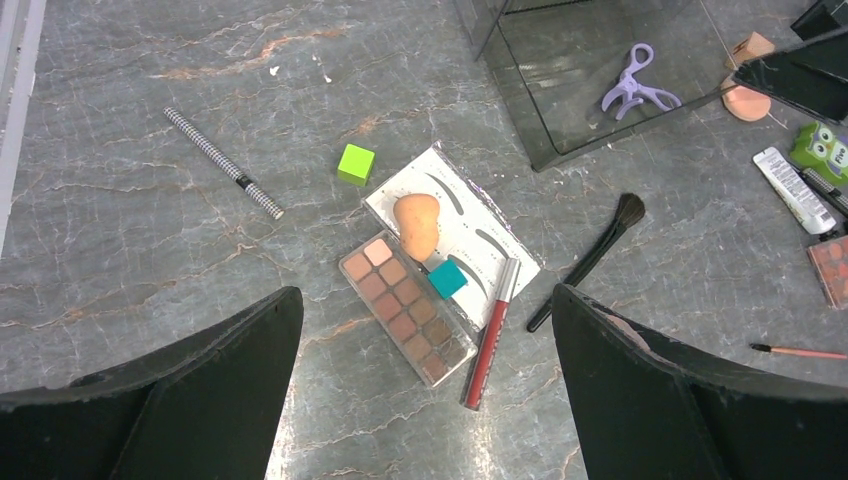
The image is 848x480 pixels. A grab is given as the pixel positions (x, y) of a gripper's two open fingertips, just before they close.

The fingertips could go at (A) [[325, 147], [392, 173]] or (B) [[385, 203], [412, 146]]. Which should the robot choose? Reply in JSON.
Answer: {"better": "A", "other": "misses"}

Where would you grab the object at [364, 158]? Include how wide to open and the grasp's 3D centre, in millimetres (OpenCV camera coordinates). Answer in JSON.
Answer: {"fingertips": [[330, 160], [380, 179]], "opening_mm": 46, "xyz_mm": [-65, -62, 377]}

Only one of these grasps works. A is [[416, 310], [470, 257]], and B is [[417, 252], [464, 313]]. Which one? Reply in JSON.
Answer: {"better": "A", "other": "blocked"}

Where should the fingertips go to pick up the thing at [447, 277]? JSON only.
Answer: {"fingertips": [[422, 298], [462, 265]]}

